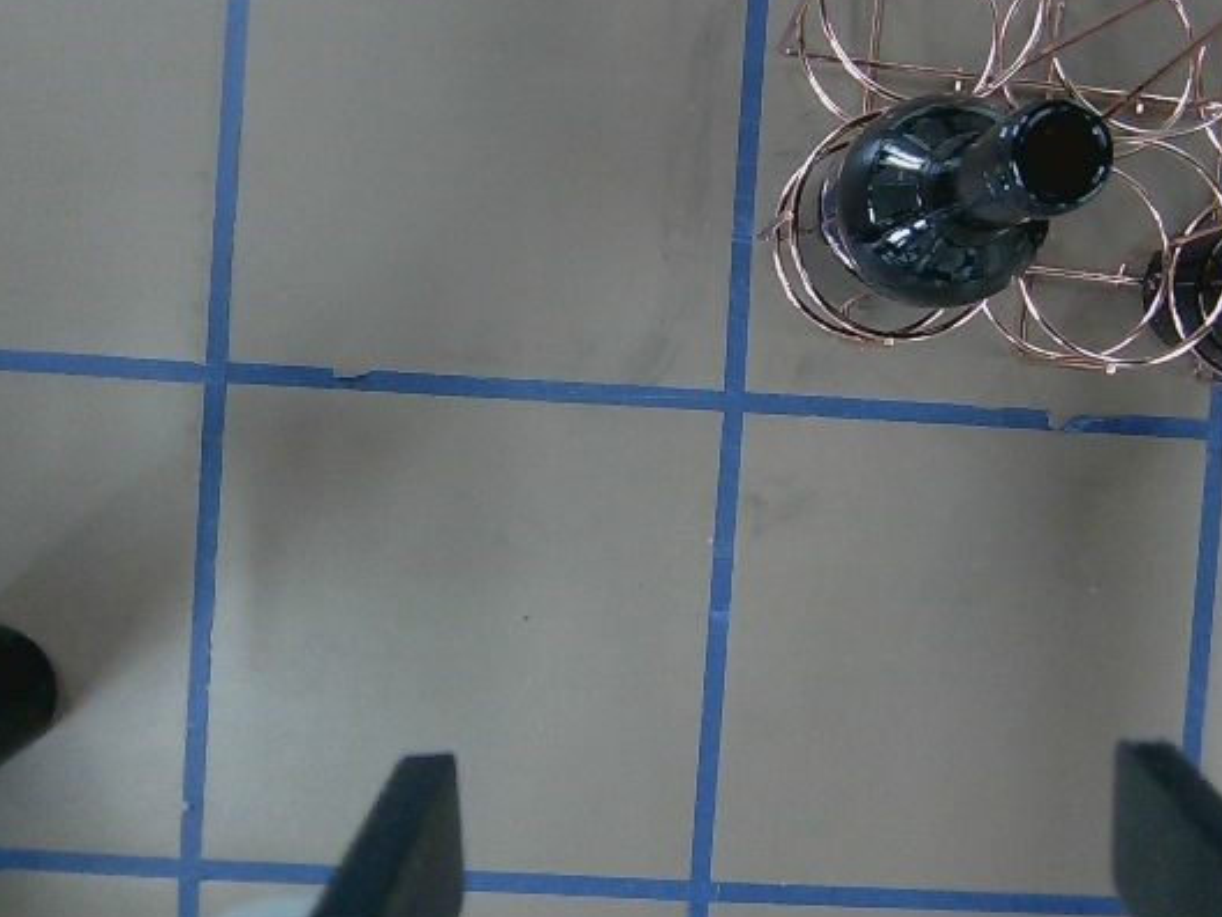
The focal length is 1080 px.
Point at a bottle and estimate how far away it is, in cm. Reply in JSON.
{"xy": [950, 188], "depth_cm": 31.9}
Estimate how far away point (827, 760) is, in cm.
52.4
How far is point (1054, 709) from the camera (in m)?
0.53
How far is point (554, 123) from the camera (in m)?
0.51
